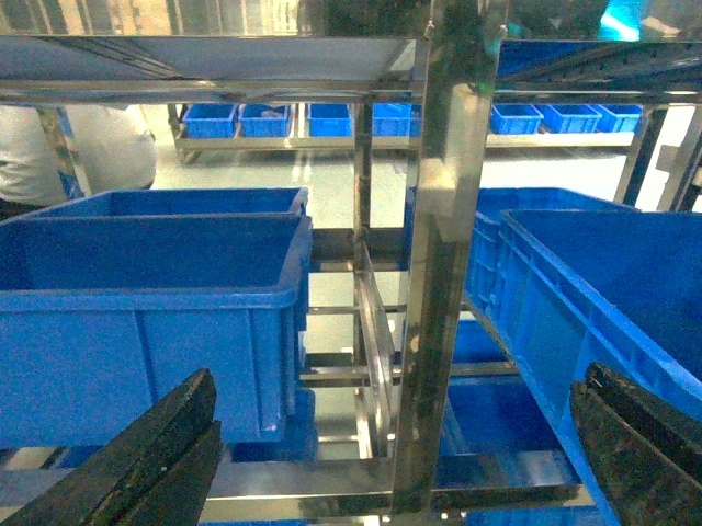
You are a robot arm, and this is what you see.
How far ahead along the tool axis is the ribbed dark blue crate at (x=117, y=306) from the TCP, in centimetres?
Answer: Estimated 23.0 cm.
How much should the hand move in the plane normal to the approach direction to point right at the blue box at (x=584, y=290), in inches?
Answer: Aligning the claw with the blue box at (x=584, y=290) in the gripper's frame takes 7.7 in to the right and 5.8 in down.
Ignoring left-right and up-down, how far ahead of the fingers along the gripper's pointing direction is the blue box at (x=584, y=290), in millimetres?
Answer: Approx. 263 mm.
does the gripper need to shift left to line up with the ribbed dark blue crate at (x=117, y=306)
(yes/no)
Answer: yes
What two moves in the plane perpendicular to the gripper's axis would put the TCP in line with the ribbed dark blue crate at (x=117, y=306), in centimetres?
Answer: You'd move 21.0 cm to the left and 13.9 cm down.
